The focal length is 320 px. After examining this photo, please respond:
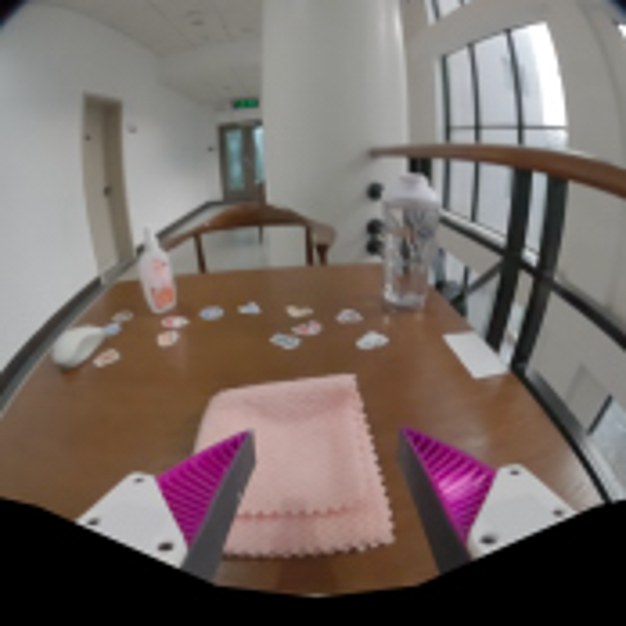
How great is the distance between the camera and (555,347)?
2282 mm

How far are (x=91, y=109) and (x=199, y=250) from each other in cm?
311.1

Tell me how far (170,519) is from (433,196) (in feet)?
1.471

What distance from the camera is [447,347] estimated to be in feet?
1.304

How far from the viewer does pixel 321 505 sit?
0.195 metres

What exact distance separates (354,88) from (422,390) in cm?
152.0

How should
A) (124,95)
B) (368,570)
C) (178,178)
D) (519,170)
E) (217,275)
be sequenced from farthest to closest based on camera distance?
(178,178)
(124,95)
(217,275)
(519,170)
(368,570)

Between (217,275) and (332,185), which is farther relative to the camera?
(332,185)

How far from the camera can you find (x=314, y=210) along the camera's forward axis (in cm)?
152.7

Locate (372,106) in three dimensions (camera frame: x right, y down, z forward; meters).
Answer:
(0.294, -1.039, 1.312)

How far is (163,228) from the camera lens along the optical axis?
4.301 meters

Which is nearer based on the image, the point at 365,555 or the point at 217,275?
the point at 365,555

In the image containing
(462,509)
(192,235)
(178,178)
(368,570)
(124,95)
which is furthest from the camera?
(178,178)

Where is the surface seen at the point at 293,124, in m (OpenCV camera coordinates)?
(-0.103, -0.957, 1.391)

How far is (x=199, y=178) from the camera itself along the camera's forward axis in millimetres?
5931

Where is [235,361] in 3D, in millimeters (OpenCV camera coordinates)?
(-97, 61, 384)

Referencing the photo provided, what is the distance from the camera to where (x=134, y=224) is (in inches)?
134.72

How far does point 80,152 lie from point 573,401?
16.580 ft

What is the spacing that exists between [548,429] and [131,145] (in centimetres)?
445.0

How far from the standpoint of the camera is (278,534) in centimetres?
17.9

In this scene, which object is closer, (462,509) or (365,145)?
(462,509)

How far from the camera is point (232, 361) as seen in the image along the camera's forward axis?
1.259ft

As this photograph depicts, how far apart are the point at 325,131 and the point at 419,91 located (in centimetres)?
525.3
